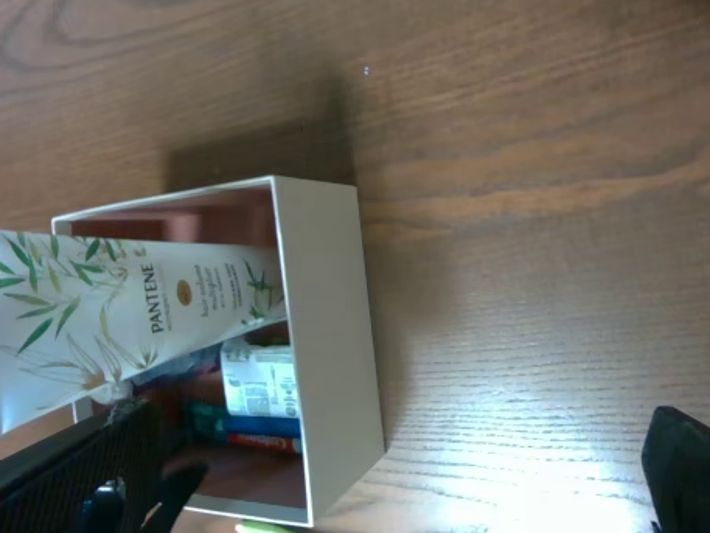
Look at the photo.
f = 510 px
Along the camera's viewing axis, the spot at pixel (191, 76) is 41.1 cm out.
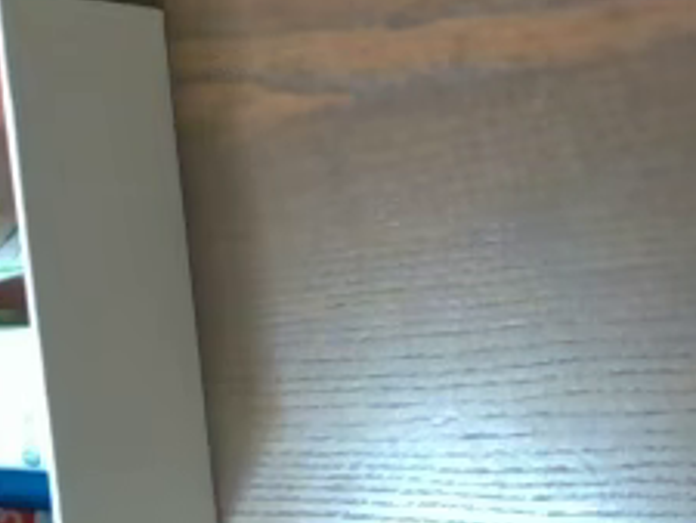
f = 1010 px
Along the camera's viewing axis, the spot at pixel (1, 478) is 36.4 cm out.
